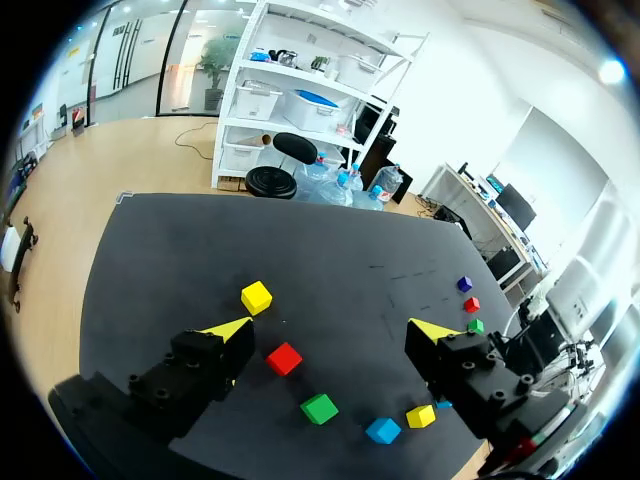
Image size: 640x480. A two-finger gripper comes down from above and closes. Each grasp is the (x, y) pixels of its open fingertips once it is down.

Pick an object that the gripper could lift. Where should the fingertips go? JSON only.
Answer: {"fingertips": [[268, 346], [295, 375]]}

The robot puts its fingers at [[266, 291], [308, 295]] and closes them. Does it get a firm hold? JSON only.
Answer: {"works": false, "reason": "finger_hits_object"}

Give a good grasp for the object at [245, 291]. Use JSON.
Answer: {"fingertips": [[228, 301], [280, 299]]}

